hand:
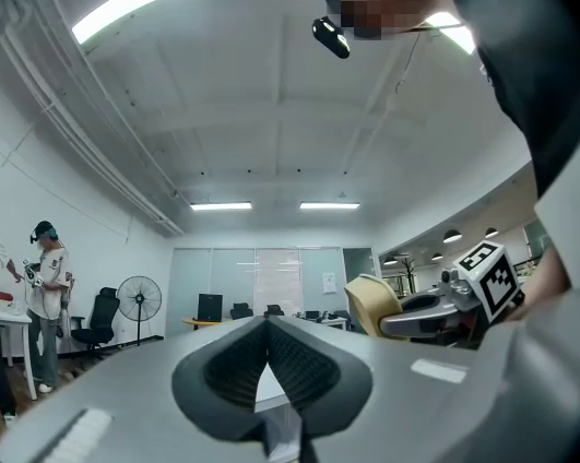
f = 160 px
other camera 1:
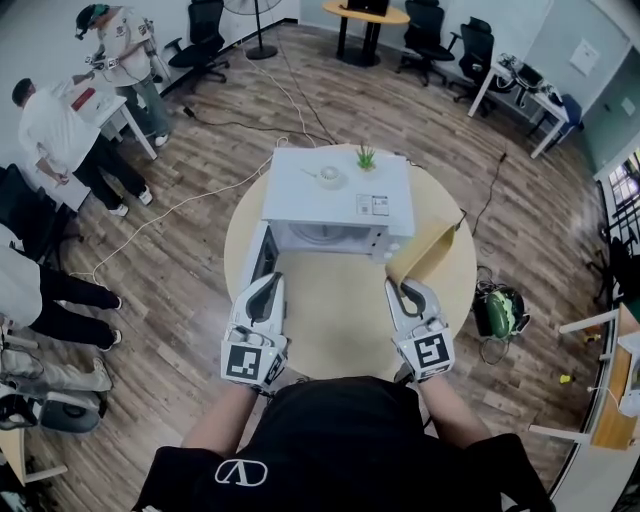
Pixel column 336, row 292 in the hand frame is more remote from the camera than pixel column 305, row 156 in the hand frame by 63 cm.
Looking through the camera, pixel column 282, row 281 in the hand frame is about 389 cm away.
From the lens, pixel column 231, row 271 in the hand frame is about 381 cm away.
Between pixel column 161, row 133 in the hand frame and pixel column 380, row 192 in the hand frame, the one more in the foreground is pixel column 161, row 133 in the hand frame.
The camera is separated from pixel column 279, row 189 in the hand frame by 419 cm.
